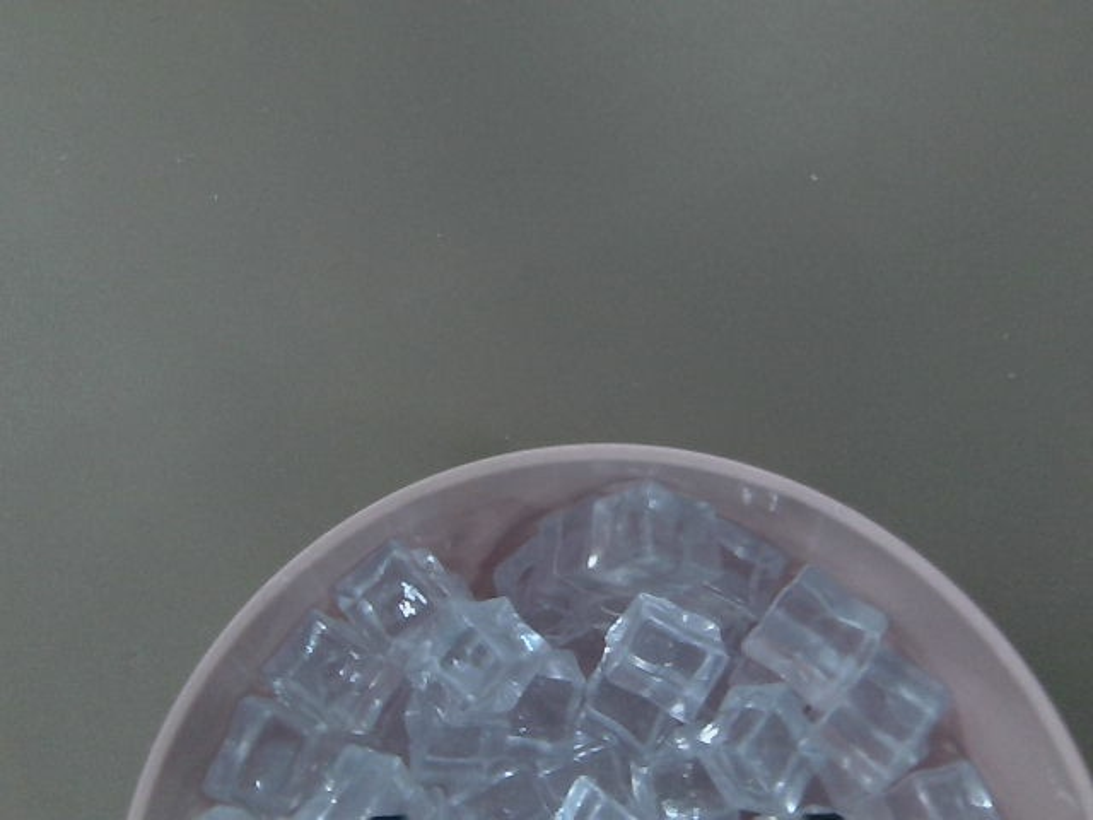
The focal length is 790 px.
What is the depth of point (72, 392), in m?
0.274
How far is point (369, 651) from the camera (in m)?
0.193
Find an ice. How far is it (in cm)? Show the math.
Position in the image: (817, 636)
Edges: (785, 679), (848, 594)
Span in the image = sqrt((848 - 785)**2 + (679 - 594)**2) = 106 px
Real span ~ 2.8 cm
Depth = focal length * real span / span in the image = 790 * 2.8 / 106 = 20.9 cm
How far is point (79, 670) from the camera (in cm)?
26.1
